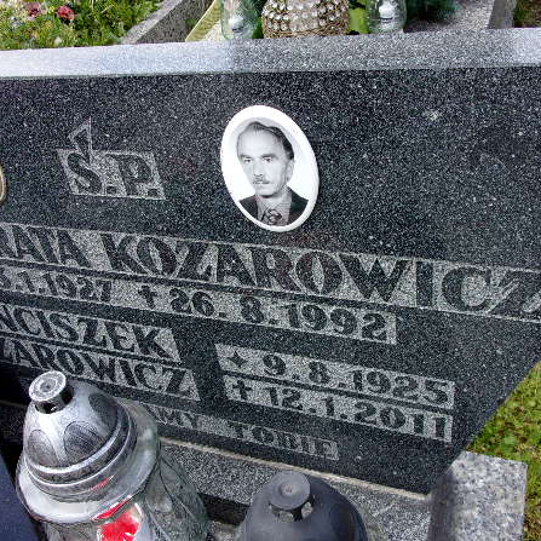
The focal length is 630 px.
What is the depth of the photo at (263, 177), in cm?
53.6
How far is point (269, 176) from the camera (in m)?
0.531
